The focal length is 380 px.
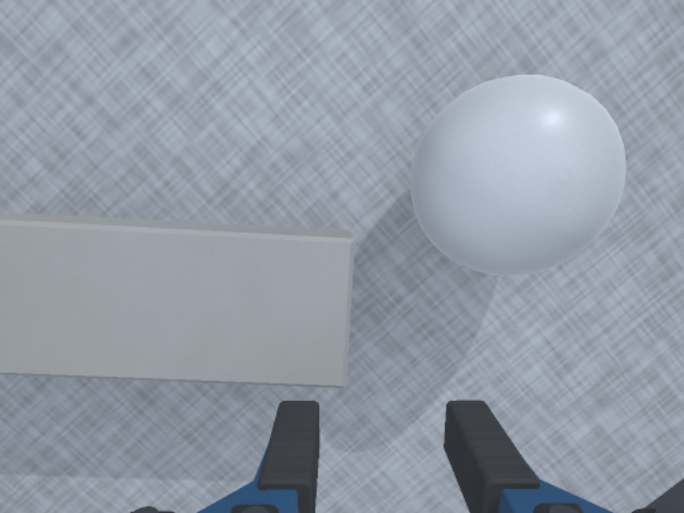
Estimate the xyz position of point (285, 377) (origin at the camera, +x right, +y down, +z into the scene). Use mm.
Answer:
(-14, 29, 90)

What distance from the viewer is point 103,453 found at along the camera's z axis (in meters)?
0.12

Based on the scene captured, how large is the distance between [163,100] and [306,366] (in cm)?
8.2

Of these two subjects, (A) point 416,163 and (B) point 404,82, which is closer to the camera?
(A) point 416,163

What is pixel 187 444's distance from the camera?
12.0 cm

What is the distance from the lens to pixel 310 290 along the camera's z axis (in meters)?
0.09

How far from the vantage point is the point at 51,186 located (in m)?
0.11

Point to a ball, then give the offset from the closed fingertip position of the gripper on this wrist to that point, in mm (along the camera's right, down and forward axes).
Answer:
(517, 175), offset (23, -52, -16)

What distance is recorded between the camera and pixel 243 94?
10.5 cm

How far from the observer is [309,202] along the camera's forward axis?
110 mm

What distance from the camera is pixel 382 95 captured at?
0.11m

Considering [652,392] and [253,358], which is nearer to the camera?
[253,358]

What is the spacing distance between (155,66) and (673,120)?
0.488 ft

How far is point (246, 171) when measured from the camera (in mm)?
108

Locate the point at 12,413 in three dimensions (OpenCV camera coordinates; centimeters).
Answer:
(-10.2, 4.9, 11.7)

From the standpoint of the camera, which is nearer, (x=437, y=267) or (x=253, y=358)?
(x=253, y=358)

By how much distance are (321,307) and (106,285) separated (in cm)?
4.9

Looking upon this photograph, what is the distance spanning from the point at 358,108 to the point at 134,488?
0.14 m
